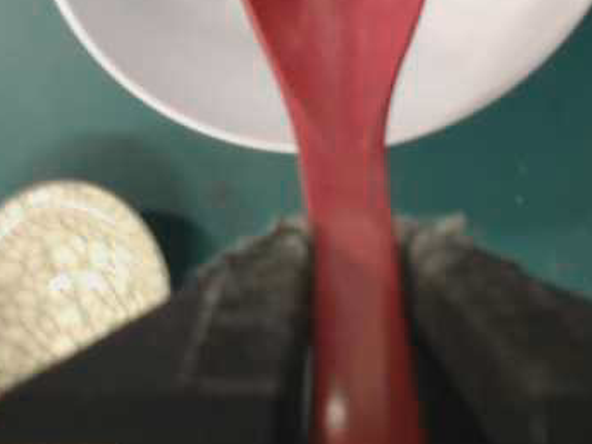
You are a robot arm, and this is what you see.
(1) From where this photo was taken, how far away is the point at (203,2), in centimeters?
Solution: 32.1 cm
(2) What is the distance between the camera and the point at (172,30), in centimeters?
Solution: 30.5 cm
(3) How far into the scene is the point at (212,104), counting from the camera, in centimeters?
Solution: 28.4 cm
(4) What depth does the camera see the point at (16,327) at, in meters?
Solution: 0.335 m
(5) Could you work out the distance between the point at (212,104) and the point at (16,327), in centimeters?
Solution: 10.2 cm
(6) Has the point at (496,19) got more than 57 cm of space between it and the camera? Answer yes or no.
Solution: no
